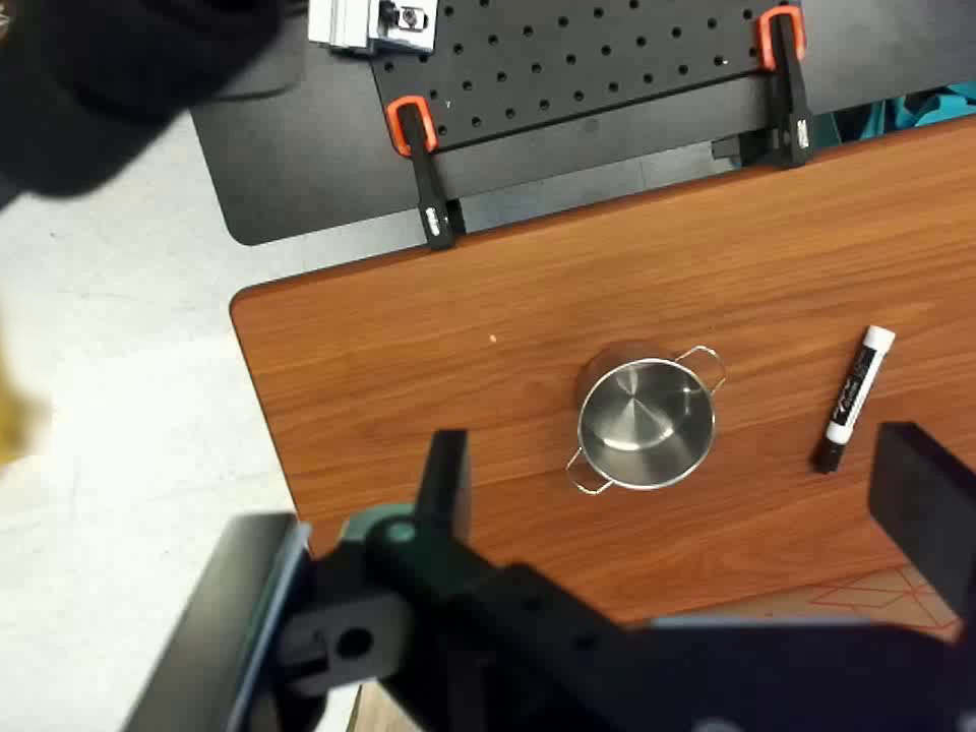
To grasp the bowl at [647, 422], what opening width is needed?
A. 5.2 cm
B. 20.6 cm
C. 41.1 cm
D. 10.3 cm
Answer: D
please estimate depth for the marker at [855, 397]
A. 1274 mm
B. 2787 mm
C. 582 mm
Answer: C
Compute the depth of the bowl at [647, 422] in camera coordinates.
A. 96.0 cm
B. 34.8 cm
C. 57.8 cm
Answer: C
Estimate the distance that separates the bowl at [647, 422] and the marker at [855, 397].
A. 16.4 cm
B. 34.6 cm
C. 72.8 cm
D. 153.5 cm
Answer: A
